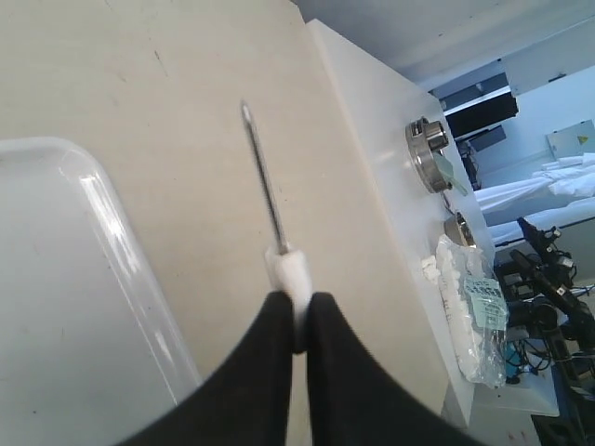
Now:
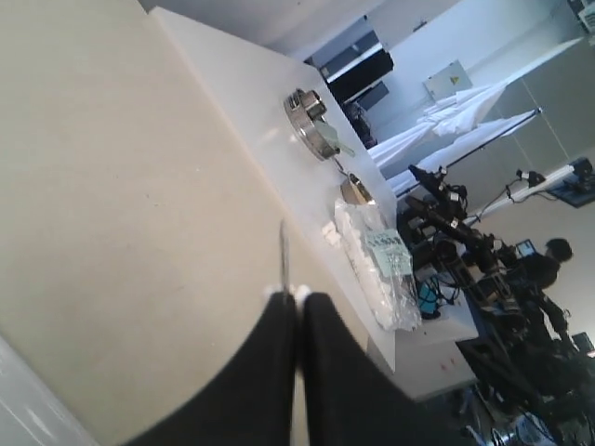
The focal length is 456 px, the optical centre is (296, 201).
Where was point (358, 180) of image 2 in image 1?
[464, 221]
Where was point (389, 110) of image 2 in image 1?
[501, 156]
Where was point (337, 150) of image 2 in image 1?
[449, 186]
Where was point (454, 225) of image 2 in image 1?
[560, 292]
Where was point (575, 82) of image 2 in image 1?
out of view
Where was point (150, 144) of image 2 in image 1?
[290, 143]
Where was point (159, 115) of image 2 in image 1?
[301, 118]
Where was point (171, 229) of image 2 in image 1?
[295, 225]
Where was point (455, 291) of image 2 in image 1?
[542, 361]
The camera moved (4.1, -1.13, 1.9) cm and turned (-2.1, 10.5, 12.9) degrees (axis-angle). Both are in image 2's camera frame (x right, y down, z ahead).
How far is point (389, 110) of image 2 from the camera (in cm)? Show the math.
In image 1: (501, 156)
Lens distortion: small
Without the rotation = (501, 156) rotated by (2.1, -10.5, -12.9) degrees = (393, 109)
Shift in x = 393 - 389 = 4 px, too small to triangulate
Estimated depth ≈ 576.5 cm
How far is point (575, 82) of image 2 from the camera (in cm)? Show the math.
In image 1: out of view, so can't triangulate
Estimated depth ≈ 530.1 cm
